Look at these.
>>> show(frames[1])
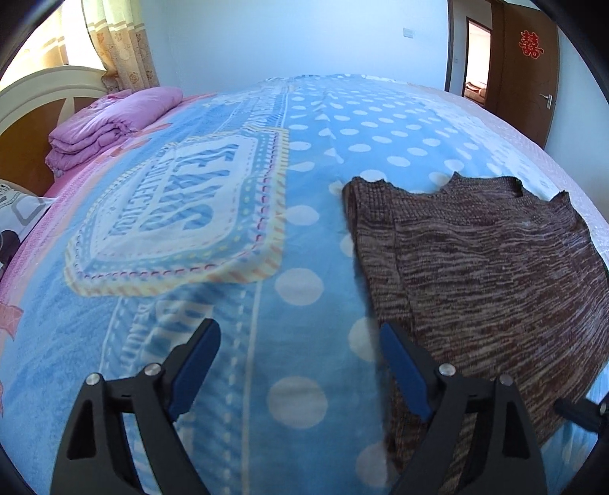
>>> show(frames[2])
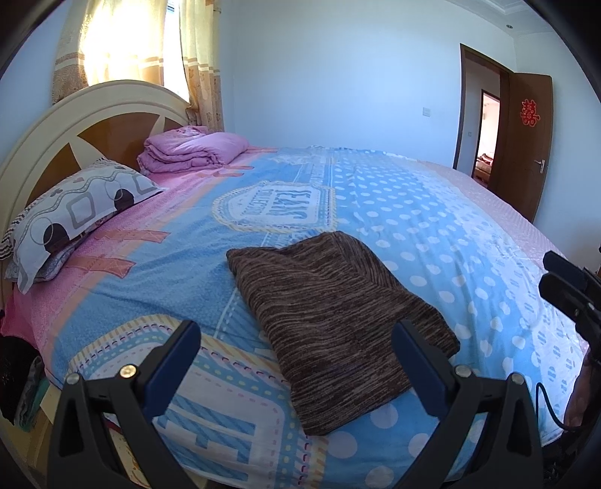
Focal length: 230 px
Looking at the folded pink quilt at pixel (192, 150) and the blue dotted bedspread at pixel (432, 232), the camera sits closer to the blue dotted bedspread.
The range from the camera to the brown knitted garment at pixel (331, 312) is 24.7 centimeters.
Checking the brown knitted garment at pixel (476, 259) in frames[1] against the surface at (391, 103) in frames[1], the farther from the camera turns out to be the surface at (391, 103) in frames[1].
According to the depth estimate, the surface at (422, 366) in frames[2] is 7.2 centimeters from the camera.
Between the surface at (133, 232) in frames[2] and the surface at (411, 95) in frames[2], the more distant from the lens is the surface at (411, 95) in frames[2].
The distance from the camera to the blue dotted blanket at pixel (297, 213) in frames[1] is 19.2 centimeters.
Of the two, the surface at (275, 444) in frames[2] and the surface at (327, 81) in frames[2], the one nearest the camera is the surface at (275, 444) in frames[2].
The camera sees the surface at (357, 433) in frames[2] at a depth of 16.5 centimeters.
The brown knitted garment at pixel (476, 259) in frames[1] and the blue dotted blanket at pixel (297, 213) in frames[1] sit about 15.0 centimeters from each other.
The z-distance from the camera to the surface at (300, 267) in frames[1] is 15.7 centimeters.
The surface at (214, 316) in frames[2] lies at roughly 26.6 centimeters from the camera.
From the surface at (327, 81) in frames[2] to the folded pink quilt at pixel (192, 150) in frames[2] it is 172.6 centimeters.
